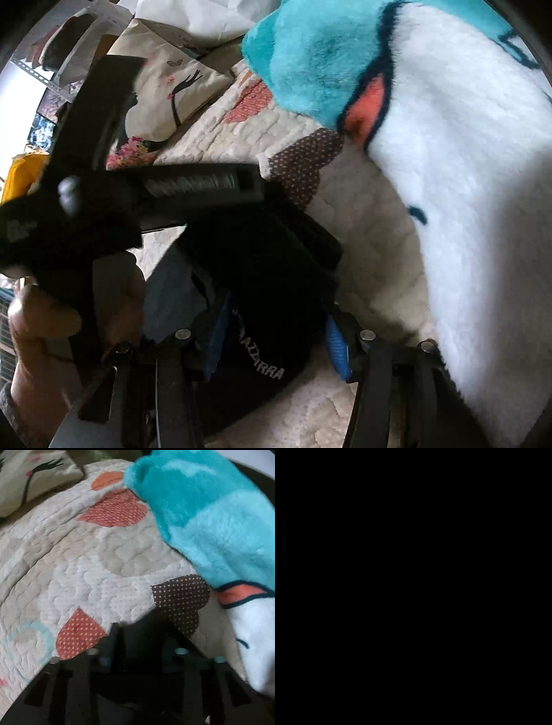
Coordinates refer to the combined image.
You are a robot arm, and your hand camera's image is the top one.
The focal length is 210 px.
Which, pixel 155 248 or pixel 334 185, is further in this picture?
pixel 155 248

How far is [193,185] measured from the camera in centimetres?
7.7

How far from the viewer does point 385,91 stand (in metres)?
0.080

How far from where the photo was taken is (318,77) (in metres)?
0.113

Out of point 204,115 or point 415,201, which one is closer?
point 415,201

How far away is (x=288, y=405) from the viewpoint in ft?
0.308

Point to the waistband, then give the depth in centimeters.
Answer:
[267, 368], 10.0 centimeters

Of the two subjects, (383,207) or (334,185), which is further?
(334,185)

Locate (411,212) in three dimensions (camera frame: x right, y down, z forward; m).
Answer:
(0.069, -0.007, 0.093)

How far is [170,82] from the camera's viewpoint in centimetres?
31.4

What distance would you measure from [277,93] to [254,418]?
0.259 meters

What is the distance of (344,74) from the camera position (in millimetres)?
95

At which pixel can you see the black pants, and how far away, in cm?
[272,283], 11.6 cm

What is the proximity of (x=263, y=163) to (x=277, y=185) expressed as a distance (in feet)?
0.120

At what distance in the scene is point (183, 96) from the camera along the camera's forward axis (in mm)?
328

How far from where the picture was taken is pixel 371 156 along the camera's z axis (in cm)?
12.2

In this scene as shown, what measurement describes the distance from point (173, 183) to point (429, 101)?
0.100 m

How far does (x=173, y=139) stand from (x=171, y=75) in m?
0.144

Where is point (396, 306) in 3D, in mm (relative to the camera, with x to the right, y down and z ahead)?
(61, 40, 89)
